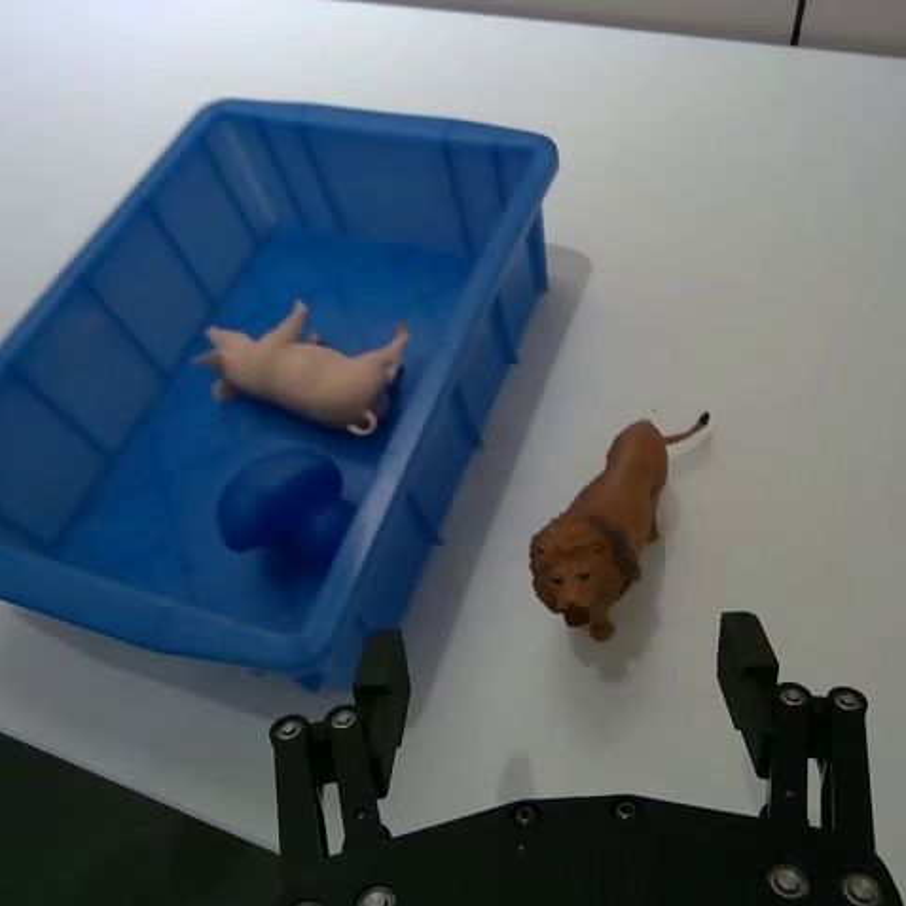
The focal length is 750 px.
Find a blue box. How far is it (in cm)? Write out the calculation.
Location: (476, 152)
Endpoints: (55, 280), (474, 452)
Size in pixels = sqrt((474 - 55)**2 + (452 - 280)**2) = 453 px
Physical size ~ 18.2 cm
Depth = focal length * physical size / size in pixels = 750 * 18.2 / 453 = 30.1 cm
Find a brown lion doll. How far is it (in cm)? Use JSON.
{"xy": [603, 524], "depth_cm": 23.2}
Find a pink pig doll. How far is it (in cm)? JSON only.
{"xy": [308, 376], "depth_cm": 30.8}
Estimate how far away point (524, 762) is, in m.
0.255
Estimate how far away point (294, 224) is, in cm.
40.1
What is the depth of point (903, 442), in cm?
30.6
